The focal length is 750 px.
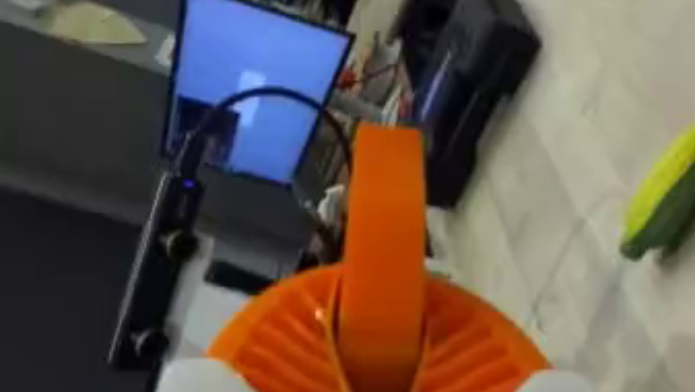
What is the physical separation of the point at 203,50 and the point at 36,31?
209.1 cm

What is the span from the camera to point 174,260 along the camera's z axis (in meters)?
0.467

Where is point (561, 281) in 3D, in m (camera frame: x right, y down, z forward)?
(0.171, 0.068, 0.595)

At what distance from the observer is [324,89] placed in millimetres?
1758

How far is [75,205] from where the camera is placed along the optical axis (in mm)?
3854

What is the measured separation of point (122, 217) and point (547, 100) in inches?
135.74

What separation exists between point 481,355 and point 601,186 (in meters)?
0.454

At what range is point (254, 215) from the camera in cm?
380.3

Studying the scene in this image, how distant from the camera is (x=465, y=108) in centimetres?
86.5

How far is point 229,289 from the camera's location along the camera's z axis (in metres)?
0.483

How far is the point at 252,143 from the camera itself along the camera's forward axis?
191.4cm

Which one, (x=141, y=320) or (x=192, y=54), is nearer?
(x=141, y=320)

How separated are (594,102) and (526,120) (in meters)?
0.129

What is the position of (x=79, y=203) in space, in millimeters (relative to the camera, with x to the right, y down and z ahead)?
(-1366, 40, 3869)

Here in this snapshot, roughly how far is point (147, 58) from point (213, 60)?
6.922 feet

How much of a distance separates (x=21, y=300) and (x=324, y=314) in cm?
328.0

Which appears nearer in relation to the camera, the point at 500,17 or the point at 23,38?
the point at 500,17

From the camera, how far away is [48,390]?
2835 millimetres

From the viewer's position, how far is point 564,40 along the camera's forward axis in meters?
0.743

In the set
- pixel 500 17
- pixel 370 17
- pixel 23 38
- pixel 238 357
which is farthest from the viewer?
pixel 23 38

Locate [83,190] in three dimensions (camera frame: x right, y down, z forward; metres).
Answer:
(-1.350, -0.023, 3.888)

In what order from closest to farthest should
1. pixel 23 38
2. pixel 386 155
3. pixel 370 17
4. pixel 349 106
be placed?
pixel 386 155 < pixel 349 106 < pixel 370 17 < pixel 23 38

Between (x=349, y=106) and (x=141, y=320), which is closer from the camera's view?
(x=141, y=320)
